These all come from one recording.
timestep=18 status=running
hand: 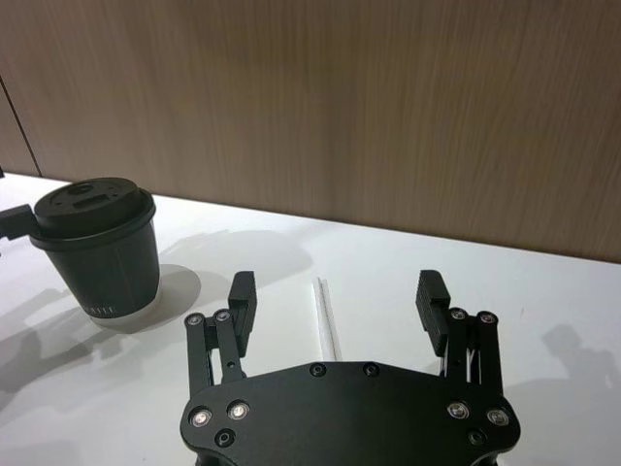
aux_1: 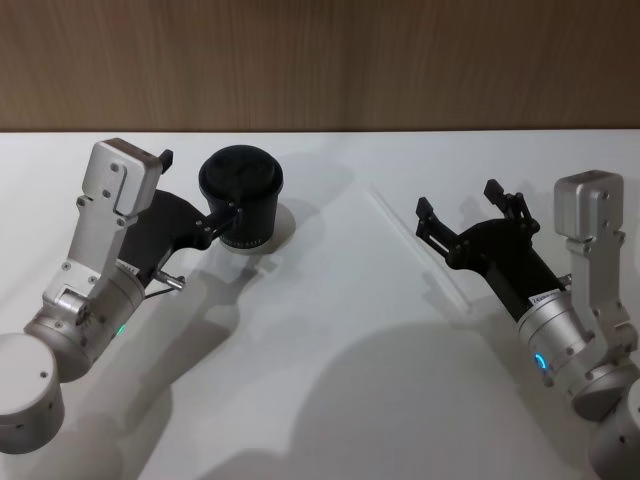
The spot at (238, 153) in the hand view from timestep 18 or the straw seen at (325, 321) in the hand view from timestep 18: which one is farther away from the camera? spot at (238, 153) in the hand view from timestep 18
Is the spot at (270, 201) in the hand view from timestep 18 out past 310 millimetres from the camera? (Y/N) Y.
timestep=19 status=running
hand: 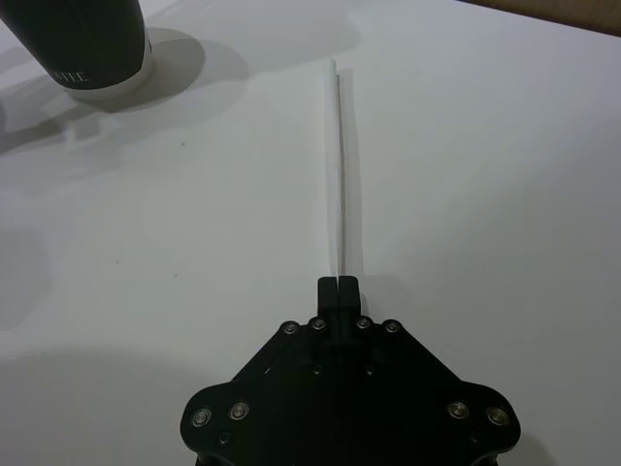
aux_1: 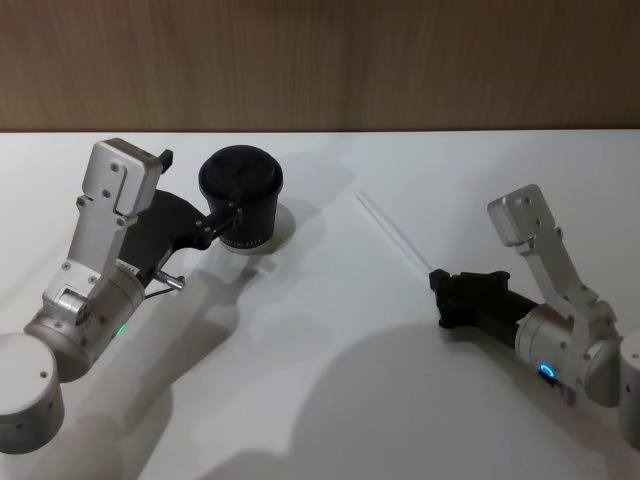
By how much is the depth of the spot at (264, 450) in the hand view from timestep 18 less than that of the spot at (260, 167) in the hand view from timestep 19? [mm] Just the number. 126
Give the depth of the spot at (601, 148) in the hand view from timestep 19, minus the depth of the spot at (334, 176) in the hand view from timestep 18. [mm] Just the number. -189
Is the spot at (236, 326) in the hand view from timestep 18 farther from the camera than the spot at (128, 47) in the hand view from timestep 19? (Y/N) N.
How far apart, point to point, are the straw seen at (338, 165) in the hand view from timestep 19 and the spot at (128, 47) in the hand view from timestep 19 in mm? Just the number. 146
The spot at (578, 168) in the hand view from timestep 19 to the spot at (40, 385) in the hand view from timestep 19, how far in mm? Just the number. 306
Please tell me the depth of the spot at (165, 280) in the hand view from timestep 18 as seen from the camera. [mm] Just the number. 370
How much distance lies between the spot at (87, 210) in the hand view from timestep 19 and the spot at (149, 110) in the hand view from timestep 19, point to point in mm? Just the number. 78
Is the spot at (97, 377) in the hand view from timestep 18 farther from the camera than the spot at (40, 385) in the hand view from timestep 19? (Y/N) Y.
